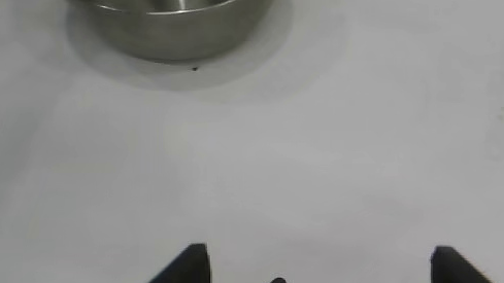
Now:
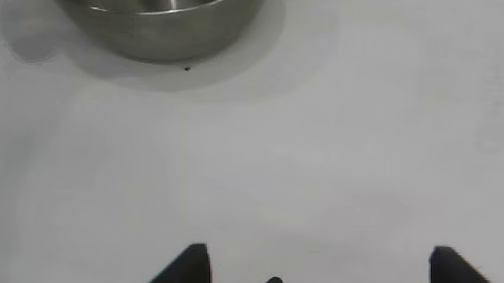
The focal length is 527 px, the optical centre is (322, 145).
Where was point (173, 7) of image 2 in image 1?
[182, 8]
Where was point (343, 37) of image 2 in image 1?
[351, 40]
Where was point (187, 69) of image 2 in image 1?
[194, 69]
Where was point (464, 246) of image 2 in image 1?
[469, 251]
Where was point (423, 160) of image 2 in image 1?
[428, 164]
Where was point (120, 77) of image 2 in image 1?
[127, 76]
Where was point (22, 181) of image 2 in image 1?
[27, 177]
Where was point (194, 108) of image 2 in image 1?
[200, 108]
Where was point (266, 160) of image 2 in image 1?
[271, 160]
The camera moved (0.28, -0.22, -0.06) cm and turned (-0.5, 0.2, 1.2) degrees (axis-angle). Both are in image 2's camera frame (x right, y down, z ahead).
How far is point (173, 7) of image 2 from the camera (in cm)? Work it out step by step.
Same point in image 1: (182, 8)
Lens distortion: small
Without the rotation = (182, 8) rotated by (0.5, -0.2, -1.2) degrees = (177, 6)
Disparity in x = 177 - 173 = 4 px, too small to triangulate
Depth ≈ 52.6 cm
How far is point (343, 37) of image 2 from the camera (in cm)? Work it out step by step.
Same point in image 1: (351, 40)
Lens distortion: small
Without the rotation = (351, 40) rotated by (0.5, -0.2, -1.2) degrees = (347, 35)
Disparity in x = 347 - 343 = 4 px, too small to triangulate
Depth ≈ 50.7 cm
